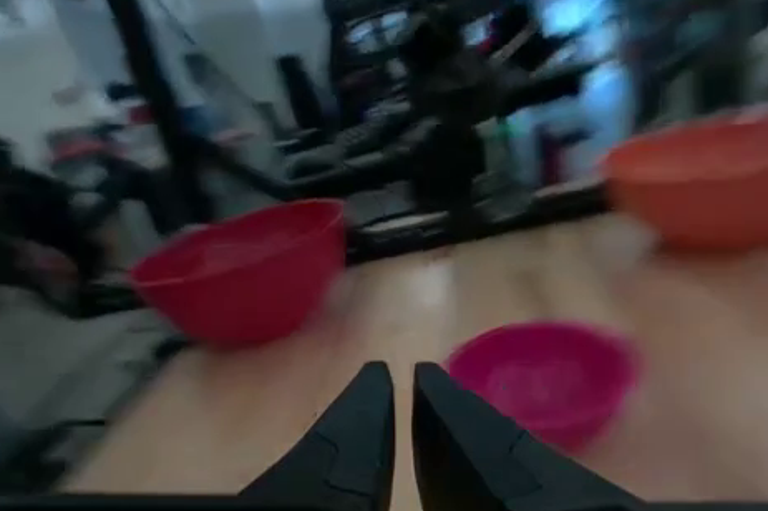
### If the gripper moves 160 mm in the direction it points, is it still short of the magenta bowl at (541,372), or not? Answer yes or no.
Yes

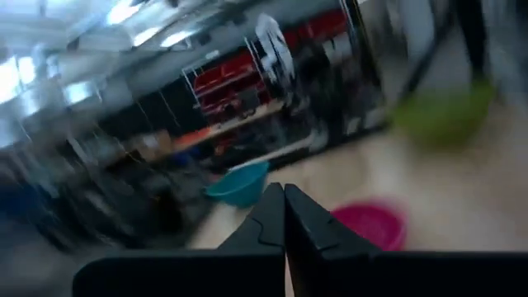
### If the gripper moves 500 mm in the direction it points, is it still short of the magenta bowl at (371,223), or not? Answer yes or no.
No

